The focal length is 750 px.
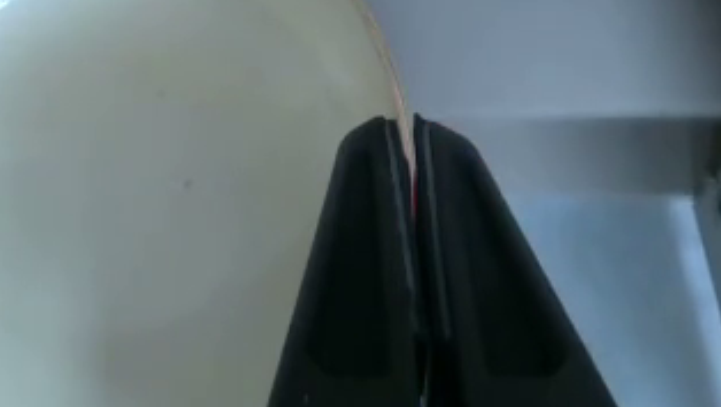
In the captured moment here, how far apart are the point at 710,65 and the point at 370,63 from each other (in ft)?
1.62

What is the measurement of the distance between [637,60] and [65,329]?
507mm

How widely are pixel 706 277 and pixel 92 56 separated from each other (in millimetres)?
844

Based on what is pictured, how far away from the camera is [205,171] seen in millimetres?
160

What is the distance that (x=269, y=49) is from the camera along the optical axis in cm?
15.6

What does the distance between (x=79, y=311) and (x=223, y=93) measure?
56 millimetres

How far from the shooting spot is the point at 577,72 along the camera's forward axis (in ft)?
1.90

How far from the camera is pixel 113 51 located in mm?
165

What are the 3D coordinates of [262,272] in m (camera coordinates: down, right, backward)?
(0.014, -0.020, -0.155)

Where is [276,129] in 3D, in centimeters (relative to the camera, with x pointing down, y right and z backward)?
(-1.5, -1.7, -15.6)

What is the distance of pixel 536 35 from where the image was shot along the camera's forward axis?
590 mm

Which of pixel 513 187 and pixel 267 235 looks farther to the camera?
pixel 513 187

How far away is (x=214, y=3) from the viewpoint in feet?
0.52

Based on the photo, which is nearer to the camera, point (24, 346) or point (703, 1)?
point (24, 346)

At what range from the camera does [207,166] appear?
0.16 meters

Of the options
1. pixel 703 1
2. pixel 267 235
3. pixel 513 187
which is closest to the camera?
pixel 267 235

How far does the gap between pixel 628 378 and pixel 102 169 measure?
0.83 meters

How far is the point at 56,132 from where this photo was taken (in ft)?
0.55

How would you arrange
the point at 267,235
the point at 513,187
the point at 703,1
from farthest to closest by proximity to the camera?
the point at 513,187, the point at 703,1, the point at 267,235

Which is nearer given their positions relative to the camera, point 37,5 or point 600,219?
point 37,5

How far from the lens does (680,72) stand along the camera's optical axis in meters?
0.56

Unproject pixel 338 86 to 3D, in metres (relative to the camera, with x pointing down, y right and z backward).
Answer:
(-0.023, -0.004, -0.150)
